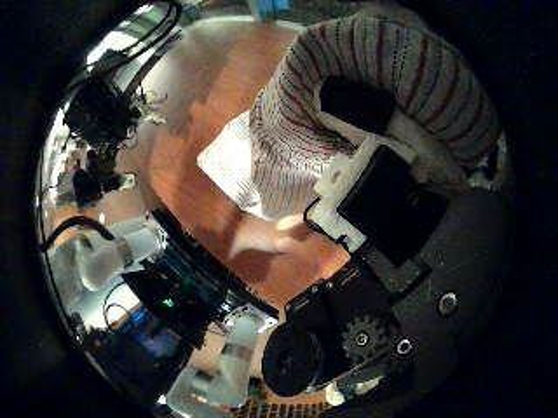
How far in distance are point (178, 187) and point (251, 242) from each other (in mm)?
216

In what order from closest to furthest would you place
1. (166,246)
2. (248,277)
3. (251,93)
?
(251,93), (248,277), (166,246)

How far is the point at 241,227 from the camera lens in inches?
10.24

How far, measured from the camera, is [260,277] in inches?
10.78

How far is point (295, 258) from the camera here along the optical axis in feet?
0.840

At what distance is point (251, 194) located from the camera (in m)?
0.234

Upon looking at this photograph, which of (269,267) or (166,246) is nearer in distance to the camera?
(269,267)

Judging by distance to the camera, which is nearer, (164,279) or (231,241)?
(231,241)

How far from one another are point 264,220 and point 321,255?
0.137m

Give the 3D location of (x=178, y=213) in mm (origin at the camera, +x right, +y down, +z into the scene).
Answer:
(-234, 19, 276)

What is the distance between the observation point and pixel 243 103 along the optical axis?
0.221 m

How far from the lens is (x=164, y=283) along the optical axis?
39.4cm

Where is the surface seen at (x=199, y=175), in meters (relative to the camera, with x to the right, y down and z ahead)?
(-0.161, -0.066, 0.254)

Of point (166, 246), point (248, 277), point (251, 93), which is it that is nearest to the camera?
point (251, 93)

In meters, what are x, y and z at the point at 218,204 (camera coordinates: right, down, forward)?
(-0.115, -0.002, 0.259)

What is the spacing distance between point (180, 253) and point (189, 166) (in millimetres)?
292

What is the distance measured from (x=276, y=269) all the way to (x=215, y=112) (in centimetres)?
36.4

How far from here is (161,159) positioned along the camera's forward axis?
26.2cm

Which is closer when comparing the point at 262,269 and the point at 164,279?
the point at 262,269

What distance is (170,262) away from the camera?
0.373m

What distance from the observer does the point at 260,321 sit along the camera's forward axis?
35.2 cm

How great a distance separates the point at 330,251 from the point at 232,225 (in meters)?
0.206

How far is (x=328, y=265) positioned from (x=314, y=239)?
0.070 meters
